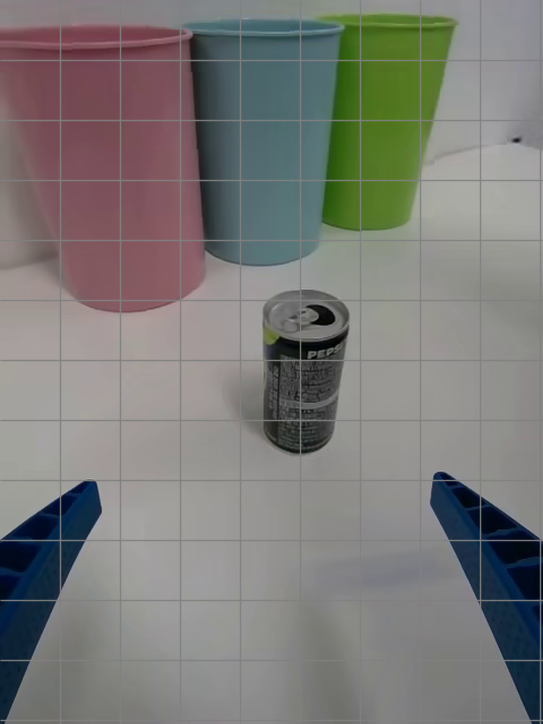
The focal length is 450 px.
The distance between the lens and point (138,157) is 36 centimeters.
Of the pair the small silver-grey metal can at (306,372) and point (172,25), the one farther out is point (172,25).
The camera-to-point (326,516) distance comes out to 28 centimeters.
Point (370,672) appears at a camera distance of 21 centimeters.
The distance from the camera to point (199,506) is 28 centimeters.
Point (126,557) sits 26 centimeters from the camera.
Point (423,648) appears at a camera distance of 22 centimeters.
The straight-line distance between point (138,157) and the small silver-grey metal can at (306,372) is 24 centimeters.
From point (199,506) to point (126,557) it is 5 centimeters.
